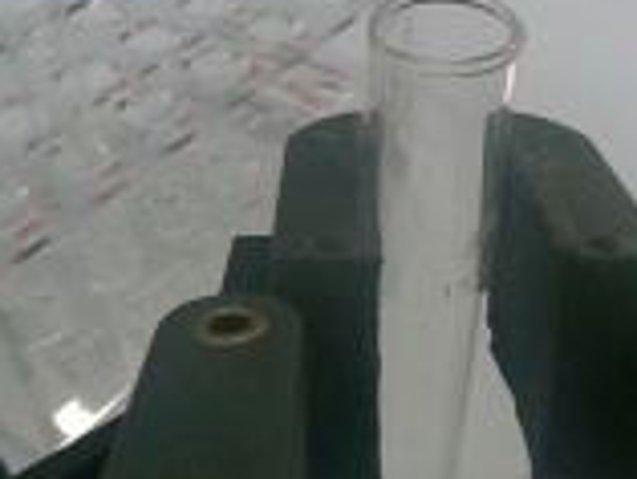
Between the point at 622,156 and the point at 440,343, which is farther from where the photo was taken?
the point at 622,156

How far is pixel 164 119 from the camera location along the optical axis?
0.739 ft

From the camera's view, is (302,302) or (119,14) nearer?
(302,302)

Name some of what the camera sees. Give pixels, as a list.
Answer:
- clear open glass tube (440,241)

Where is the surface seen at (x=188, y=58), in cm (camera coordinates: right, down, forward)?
(-3.6, -5.0, 24.5)

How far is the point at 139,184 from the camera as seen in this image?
0.707ft

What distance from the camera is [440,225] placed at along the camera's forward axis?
0.086 metres

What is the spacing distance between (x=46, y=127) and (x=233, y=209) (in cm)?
5.8

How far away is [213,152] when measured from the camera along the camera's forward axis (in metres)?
0.241

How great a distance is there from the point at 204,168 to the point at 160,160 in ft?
0.095

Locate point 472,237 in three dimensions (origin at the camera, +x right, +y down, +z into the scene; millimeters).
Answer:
(15, 0, 88)

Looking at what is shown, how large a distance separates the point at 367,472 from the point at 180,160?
0.154 meters

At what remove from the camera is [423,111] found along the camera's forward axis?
79 mm

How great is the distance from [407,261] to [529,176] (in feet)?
0.053

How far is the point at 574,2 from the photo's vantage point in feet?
1.305

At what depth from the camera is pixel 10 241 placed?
19.3 centimetres

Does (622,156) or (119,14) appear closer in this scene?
(119,14)

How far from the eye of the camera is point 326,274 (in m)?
0.072
